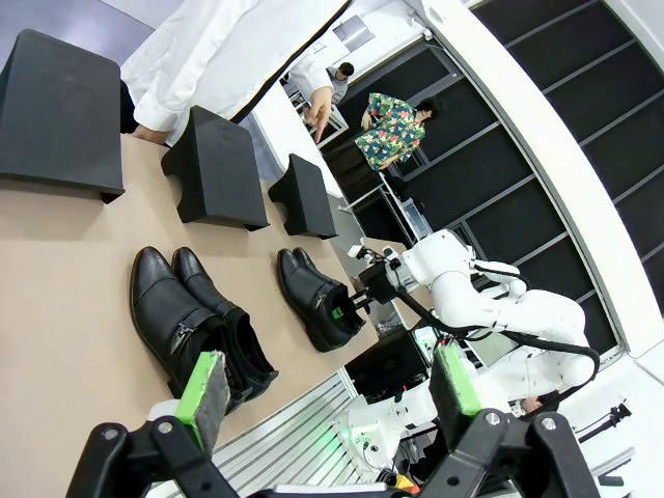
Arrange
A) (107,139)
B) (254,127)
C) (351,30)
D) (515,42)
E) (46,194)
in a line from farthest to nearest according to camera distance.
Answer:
(351,30) → (515,42) → (254,127) → (107,139) → (46,194)

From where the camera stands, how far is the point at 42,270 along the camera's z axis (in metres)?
0.375

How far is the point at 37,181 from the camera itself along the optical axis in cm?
36.7

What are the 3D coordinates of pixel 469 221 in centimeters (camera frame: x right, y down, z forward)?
(168.8, -40.7, 438.8)

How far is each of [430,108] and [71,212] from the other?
10.267 feet

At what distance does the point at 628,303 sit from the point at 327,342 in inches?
160.67

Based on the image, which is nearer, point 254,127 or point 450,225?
point 254,127

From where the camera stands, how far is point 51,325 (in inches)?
14.00

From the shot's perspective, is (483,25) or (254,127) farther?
(483,25)

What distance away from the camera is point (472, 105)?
14.208ft

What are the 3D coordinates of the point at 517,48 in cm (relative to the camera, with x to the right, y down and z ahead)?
(227.8, -253.4, 373.7)

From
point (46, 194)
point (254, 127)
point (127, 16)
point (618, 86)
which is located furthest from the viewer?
point (618, 86)

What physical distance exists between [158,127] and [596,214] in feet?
14.049

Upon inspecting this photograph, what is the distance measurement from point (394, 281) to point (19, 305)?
2.308 ft

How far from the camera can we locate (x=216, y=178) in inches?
27.93

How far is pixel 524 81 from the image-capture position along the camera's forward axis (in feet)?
12.335

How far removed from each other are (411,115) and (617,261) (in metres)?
2.805

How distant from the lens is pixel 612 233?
10.972 feet

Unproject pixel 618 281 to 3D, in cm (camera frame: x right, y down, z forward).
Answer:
(317.5, 29.7, 329.6)

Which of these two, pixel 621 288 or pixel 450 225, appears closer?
pixel 621 288

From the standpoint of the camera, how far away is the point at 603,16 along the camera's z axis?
3130 mm

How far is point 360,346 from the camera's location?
1.081 m

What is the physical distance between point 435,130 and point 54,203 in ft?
15.472
